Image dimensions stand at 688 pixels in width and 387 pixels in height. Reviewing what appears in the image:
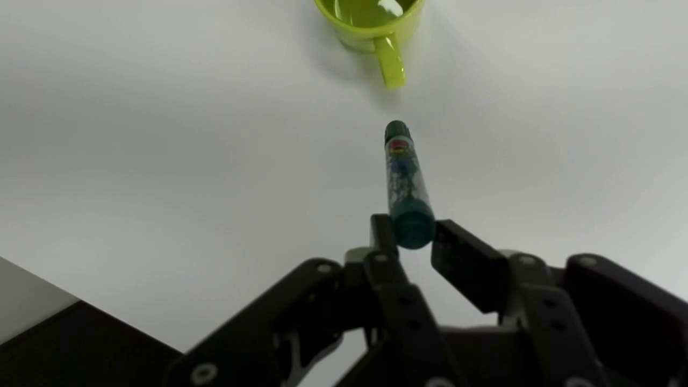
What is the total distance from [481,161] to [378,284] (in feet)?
0.96

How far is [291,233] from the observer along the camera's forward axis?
406 millimetres

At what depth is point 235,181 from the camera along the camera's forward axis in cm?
40.2

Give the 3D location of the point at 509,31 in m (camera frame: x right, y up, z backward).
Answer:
(0.144, 0.144, -0.348)

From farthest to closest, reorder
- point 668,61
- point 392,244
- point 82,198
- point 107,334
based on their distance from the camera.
point 107,334, point 82,198, point 668,61, point 392,244

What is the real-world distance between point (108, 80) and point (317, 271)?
1.278 feet

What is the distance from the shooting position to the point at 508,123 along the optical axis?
36.1cm

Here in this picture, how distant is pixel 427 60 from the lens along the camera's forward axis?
360 millimetres

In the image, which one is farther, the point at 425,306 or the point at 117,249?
the point at 117,249

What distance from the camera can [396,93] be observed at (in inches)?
14.48

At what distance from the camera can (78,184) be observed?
0.42m

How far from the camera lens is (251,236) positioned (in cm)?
41.2

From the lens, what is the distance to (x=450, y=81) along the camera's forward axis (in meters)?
0.36

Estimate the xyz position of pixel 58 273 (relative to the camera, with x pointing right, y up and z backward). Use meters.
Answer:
(-0.327, -0.089, -0.449)

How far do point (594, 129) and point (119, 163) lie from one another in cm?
46.4

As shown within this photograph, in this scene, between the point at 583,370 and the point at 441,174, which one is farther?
the point at 441,174

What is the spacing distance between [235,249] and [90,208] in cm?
16.6

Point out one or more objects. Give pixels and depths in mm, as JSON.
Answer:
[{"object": "marker", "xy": [406, 174], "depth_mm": 192}]
